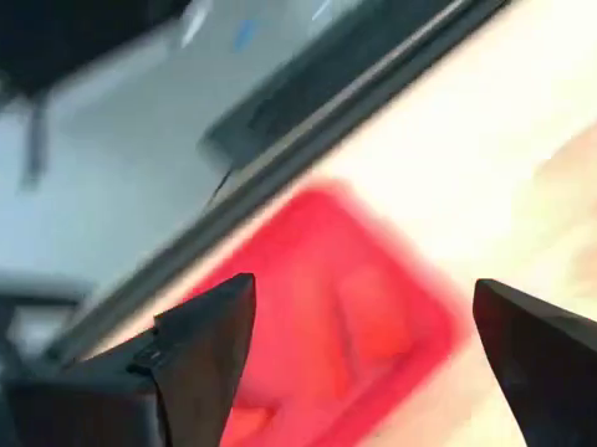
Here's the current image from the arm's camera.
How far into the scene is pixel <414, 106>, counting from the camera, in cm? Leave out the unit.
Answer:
30.4
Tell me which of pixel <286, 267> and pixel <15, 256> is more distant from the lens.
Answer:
pixel <15, 256>
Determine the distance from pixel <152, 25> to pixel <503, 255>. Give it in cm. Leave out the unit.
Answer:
137.0
